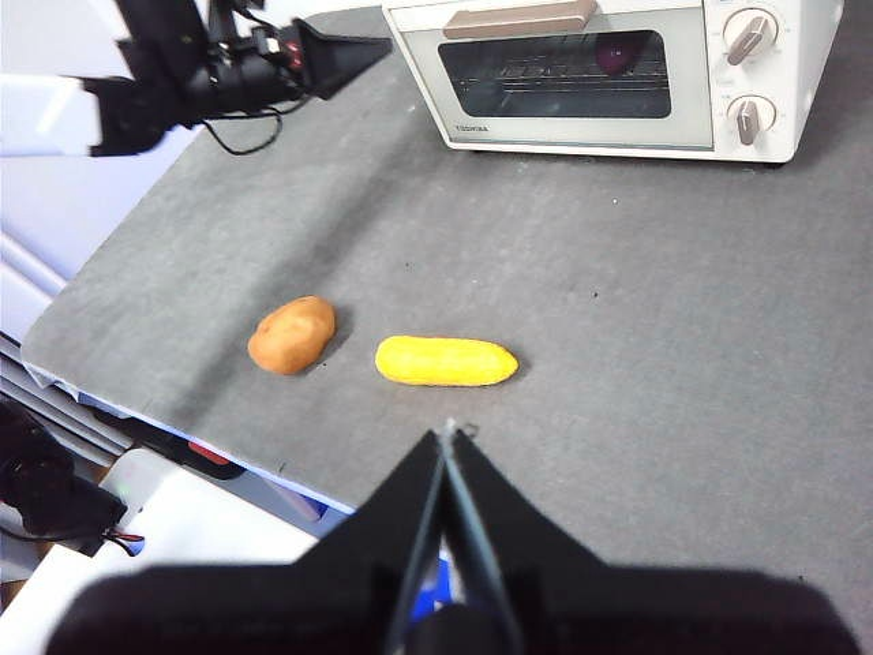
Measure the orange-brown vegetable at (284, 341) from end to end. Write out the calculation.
True span ≈ 9.2 cm
Edge pixels: (255, 362), (334, 309)
Span in pixels = √((334 − 255)² + (362 − 309)²) = 95 px
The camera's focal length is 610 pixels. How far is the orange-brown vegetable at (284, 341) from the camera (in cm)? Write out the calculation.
Distance = focal length × true span / span in pixels = 610 × 9.2 / 95 = 59.1 cm
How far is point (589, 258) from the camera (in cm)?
58.0
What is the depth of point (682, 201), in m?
0.578
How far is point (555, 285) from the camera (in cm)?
57.7
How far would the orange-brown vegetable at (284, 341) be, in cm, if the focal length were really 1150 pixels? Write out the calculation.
Distance = focal length × true span / span in pixels = 1150 × 9.2 / 95 = 111.4 cm
